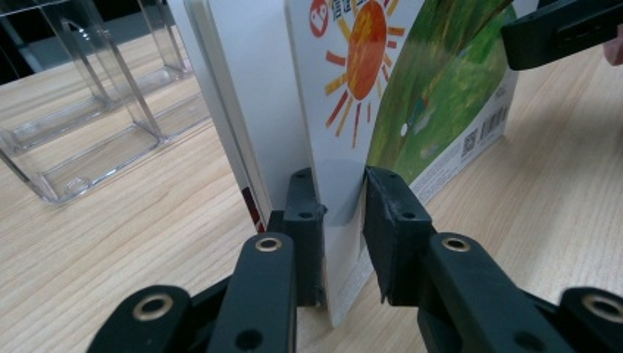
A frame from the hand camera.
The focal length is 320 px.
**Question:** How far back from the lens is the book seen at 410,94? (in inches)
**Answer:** 4.2 inches, roughly.

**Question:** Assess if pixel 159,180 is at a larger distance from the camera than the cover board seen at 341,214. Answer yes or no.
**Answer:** Yes.

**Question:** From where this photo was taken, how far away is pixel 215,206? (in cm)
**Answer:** It's 19.5 centimetres away.

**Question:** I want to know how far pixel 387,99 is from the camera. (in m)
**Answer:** It's roughly 0.096 metres from the lens.

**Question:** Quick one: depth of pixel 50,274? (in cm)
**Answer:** I'd say 16.9 centimetres.

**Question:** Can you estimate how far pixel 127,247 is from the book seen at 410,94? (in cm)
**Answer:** Around 16.8 centimetres, point to point.

